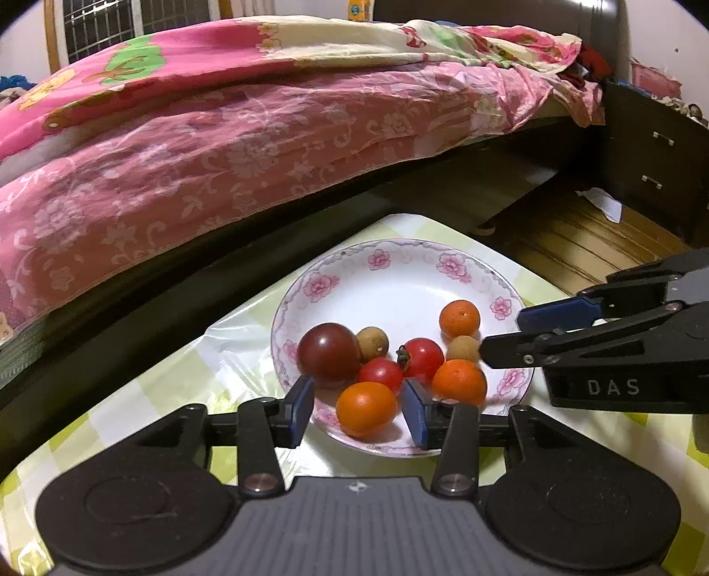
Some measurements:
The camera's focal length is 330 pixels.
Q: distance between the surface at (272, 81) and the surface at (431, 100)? Around 184mm.
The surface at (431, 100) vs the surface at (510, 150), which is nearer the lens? The surface at (431, 100).
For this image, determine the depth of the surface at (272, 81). Around 244mm.
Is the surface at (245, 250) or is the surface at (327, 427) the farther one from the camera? The surface at (245, 250).
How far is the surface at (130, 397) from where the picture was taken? Around 206mm.
